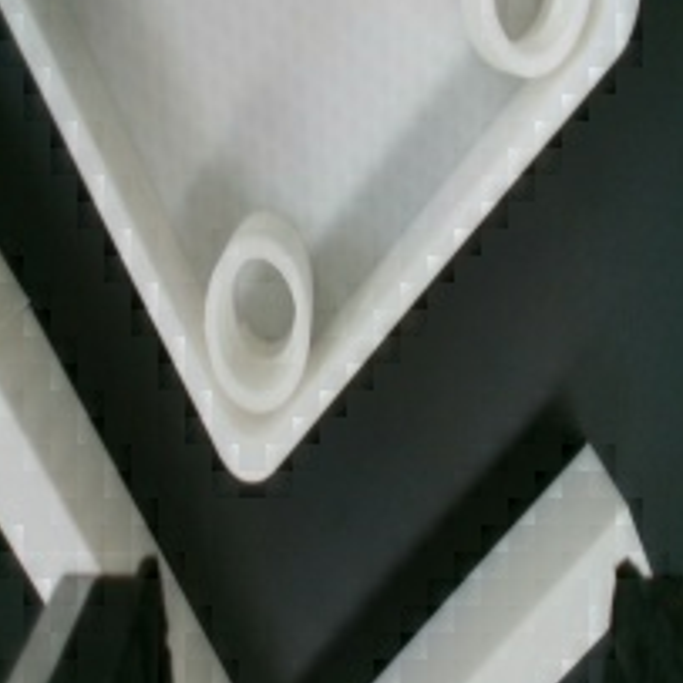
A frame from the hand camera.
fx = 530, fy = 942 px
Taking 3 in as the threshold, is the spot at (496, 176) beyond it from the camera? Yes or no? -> yes
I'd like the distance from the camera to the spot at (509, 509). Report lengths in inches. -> 8.4
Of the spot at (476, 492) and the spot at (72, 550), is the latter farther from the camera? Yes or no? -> no
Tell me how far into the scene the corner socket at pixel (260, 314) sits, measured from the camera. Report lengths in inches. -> 7.7
